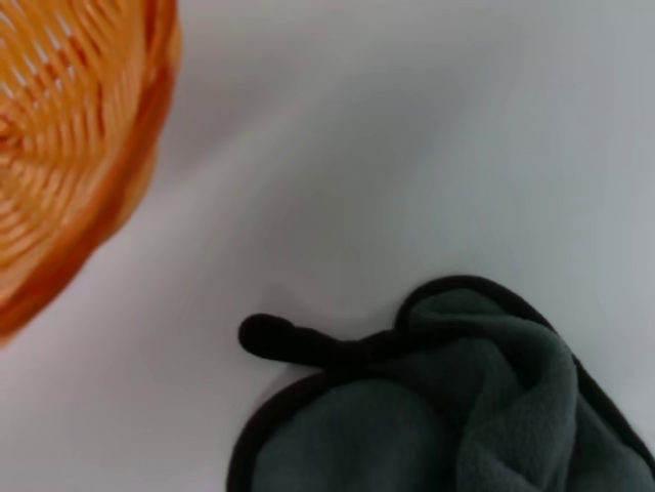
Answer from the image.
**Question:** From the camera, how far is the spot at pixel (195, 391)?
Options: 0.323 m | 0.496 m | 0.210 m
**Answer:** 0.210 m

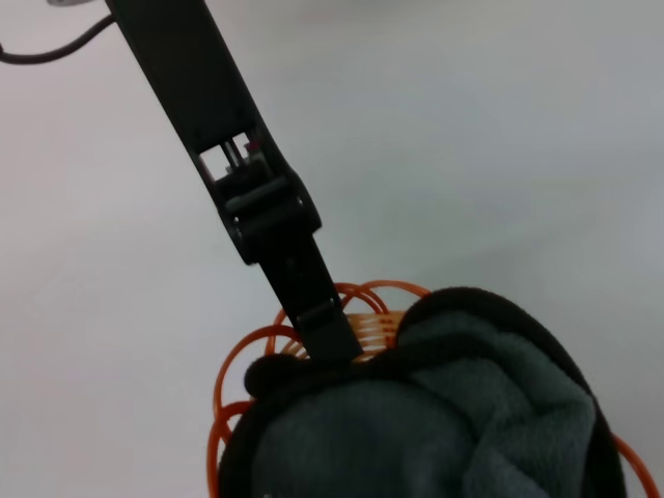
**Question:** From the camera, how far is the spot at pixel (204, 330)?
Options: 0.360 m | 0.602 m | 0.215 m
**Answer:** 0.360 m

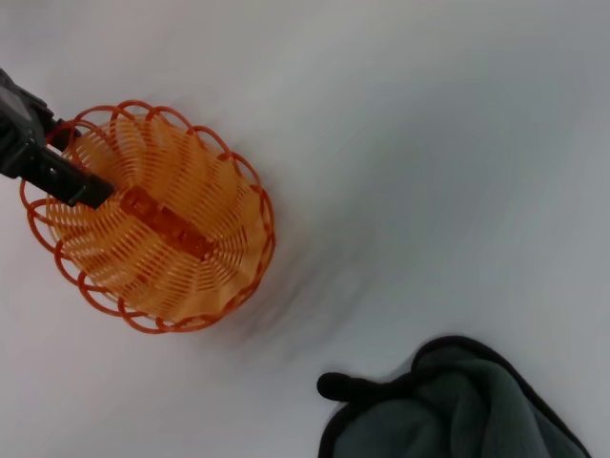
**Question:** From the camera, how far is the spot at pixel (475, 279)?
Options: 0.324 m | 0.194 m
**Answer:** 0.324 m

